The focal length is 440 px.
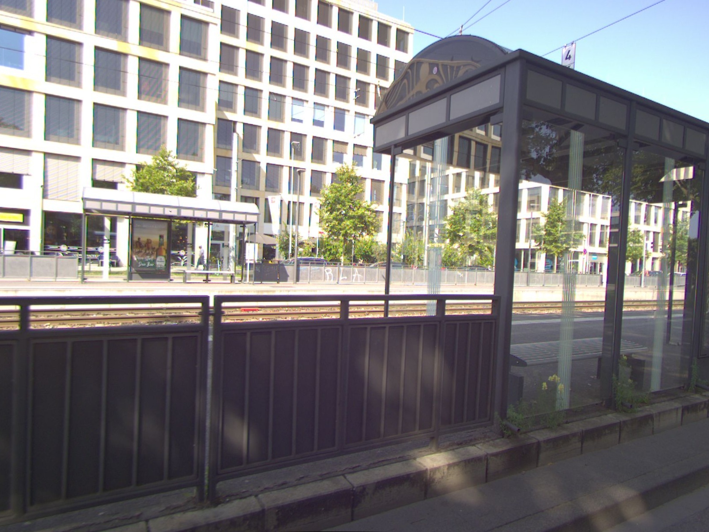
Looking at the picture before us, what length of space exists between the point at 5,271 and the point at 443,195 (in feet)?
205

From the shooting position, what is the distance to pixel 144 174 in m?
24.7

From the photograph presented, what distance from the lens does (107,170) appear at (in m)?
30.3

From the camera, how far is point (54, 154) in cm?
2858

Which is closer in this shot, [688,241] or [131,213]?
[131,213]

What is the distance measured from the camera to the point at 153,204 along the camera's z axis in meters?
13.8

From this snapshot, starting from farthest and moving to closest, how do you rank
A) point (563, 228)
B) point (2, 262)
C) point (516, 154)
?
1. point (563, 228)
2. point (2, 262)
3. point (516, 154)

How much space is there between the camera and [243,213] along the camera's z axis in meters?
15.4

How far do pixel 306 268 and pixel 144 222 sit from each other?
6674 millimetres

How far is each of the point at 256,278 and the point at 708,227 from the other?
49.5ft

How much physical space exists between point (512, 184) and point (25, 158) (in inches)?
1343

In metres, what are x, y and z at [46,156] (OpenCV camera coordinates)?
(-20.61, -7.01, 28.32)

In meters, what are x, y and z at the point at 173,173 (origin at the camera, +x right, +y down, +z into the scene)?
(-11.20, -5.48, 26.46)

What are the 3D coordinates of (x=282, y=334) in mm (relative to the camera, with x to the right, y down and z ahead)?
(-986, 894, 5918)

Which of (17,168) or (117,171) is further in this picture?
(17,168)

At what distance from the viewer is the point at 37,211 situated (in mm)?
27952

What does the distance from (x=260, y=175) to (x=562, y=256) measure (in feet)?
129

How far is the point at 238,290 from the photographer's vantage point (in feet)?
42.2

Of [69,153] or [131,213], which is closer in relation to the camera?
[131,213]

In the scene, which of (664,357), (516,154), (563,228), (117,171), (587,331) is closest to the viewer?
(516,154)

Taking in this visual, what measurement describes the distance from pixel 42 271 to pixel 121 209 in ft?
11.4

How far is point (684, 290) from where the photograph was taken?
27229 mm

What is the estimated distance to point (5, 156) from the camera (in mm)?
27194
